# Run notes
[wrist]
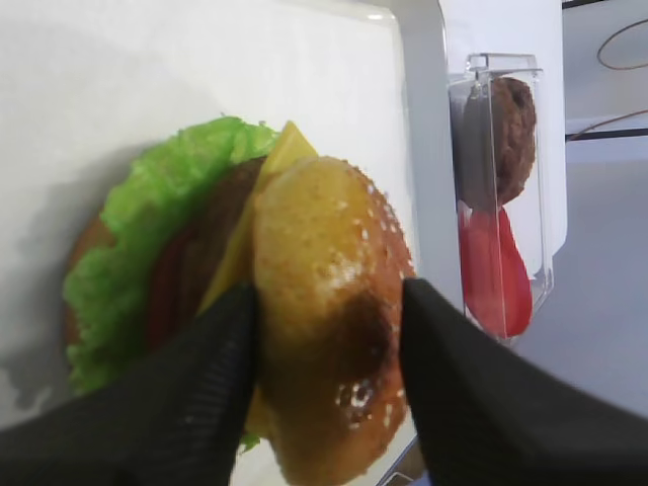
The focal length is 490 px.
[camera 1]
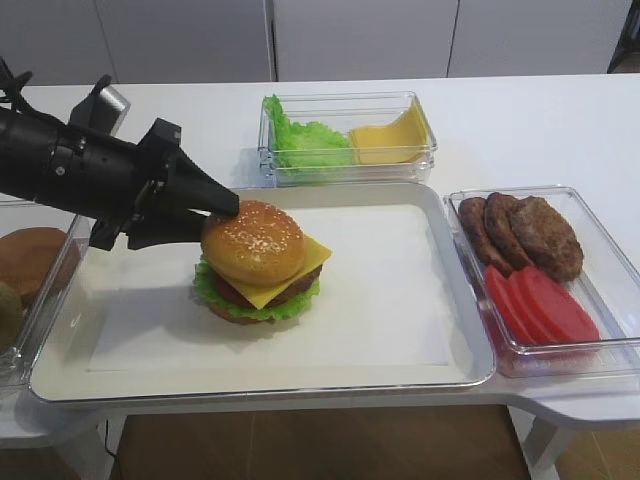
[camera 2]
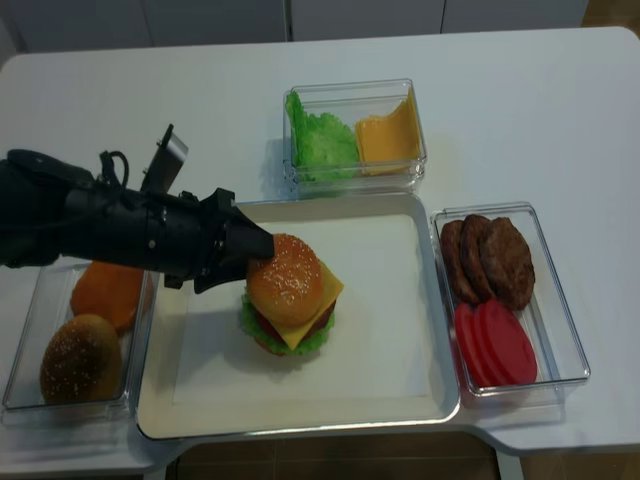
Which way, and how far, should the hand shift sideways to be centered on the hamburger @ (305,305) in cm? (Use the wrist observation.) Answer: left: 0.5 centimetres
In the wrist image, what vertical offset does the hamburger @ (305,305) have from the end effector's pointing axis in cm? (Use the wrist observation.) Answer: up: 1.6 centimetres
